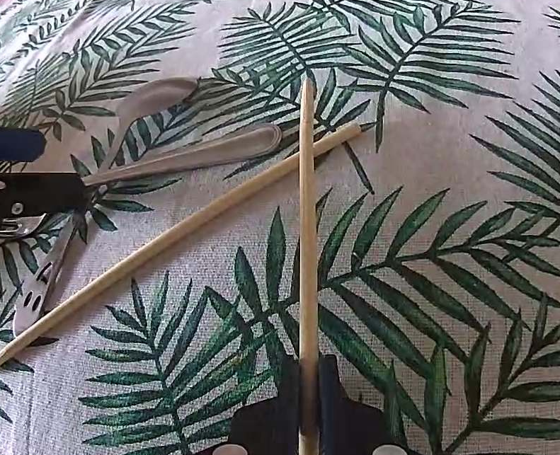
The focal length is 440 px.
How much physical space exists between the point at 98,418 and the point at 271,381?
0.210 ft

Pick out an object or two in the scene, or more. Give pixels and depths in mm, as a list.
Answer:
- pale wooden chopstick (308, 240): 146 mm

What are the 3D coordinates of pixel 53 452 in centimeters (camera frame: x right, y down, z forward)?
(-8.4, 7.9, 12.8)

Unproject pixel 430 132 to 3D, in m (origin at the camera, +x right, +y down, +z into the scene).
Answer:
(0.063, -0.041, 0.174)

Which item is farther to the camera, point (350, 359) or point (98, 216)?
point (98, 216)

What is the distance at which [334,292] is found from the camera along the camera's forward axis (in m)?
0.141

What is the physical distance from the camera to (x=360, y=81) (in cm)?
20.3

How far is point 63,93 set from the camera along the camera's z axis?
0.274 m

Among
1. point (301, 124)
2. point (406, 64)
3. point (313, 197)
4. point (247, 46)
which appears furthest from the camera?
point (247, 46)

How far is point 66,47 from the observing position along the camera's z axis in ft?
1.080

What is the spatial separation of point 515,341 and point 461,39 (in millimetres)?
171

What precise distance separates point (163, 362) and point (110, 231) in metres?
0.070

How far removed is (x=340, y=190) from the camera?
166mm

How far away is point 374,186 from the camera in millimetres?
163

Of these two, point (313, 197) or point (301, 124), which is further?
point (301, 124)

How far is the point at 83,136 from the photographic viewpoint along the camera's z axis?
0.232m

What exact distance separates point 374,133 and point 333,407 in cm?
12.1

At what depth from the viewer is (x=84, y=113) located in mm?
246
